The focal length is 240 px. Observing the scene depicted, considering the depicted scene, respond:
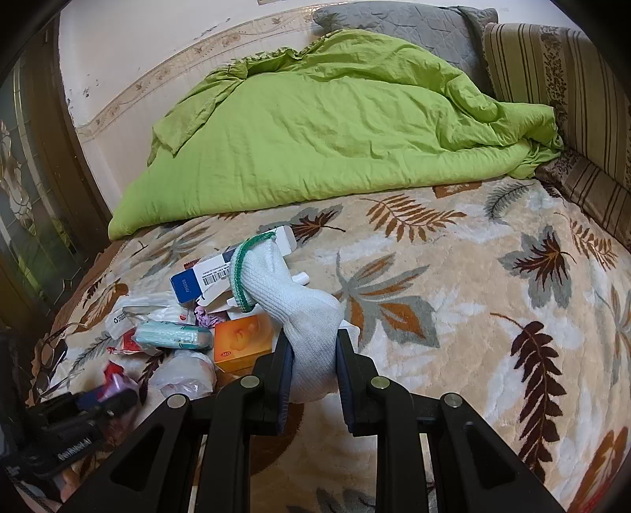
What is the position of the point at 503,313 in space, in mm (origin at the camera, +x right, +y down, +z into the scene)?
(189, 40, 181)

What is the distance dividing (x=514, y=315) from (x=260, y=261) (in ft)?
0.778

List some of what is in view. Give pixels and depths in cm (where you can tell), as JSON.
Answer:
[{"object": "grey pillow", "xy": [394, 19]}, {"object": "green cuff", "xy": [236, 279], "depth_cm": 12.3}, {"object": "rumpled green duvet", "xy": [335, 130], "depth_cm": 45.6}, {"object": "orange box", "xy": [242, 343], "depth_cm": 20.8}]

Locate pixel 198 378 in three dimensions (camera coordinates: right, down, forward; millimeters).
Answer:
(-79, 74, 146)

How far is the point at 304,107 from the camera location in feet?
1.544

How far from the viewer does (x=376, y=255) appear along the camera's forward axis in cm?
29.4

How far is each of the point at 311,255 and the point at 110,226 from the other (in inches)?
25.74

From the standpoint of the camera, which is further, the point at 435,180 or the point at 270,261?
the point at 435,180

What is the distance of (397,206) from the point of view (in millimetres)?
376

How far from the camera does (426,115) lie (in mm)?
442

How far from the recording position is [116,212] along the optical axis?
528mm

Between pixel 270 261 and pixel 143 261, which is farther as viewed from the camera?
pixel 143 261

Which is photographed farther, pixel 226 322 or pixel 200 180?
pixel 200 180

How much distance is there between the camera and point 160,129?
20.50 inches

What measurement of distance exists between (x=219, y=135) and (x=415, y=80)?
1.726ft

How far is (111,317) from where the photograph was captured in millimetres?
209

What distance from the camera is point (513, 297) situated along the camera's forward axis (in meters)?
0.189

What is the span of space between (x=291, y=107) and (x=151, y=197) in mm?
401
